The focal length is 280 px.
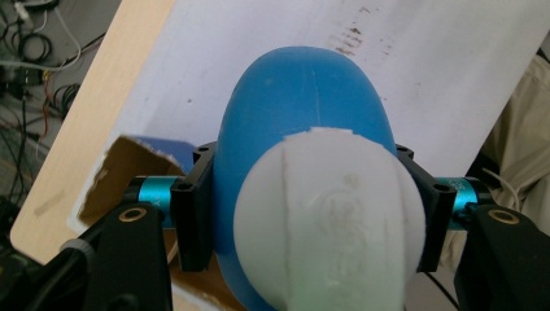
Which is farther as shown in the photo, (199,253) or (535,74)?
(535,74)

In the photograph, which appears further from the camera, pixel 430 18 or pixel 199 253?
pixel 430 18

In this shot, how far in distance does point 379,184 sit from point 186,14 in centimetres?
45.9

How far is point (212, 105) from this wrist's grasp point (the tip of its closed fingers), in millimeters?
343

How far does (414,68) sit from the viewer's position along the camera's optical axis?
0.408 metres

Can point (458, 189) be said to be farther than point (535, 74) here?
No

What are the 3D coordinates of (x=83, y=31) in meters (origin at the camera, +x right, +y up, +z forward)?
(-0.800, 0.518, 1.167)

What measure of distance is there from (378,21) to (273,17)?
15.4cm

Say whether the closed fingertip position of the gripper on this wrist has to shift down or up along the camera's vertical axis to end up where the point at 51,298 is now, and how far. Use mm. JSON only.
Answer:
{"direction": "down", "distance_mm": 22}

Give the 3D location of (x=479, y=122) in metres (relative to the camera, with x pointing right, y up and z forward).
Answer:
(0.296, 0.048, 0.405)

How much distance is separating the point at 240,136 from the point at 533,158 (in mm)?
647

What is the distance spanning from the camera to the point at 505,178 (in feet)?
1.764

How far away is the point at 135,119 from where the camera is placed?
0.439 m

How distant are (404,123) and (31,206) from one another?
2.045 ft

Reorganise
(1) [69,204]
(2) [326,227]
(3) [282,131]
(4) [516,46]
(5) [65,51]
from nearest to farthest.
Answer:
1. (2) [326,227]
2. (3) [282,131]
3. (4) [516,46]
4. (1) [69,204]
5. (5) [65,51]

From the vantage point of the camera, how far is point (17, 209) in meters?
1.189

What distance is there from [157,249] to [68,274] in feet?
0.072

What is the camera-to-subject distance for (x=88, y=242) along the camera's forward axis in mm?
69

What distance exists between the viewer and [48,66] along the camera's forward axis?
3.867 feet

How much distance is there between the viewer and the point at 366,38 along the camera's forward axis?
411mm

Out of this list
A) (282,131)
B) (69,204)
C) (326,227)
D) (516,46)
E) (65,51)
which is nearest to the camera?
(326,227)

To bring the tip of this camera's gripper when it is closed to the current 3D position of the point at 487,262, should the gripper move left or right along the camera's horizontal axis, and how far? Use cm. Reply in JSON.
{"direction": "right", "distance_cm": 3.7}

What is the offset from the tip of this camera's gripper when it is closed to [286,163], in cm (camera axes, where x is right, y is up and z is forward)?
(-0.7, 0.6, -5.2)

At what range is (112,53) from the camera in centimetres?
45.3

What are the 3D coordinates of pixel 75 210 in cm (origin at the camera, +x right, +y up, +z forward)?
(-32.2, -8.9, 45.2)

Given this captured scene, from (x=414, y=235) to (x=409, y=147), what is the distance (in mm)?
391

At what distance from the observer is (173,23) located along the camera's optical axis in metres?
0.430
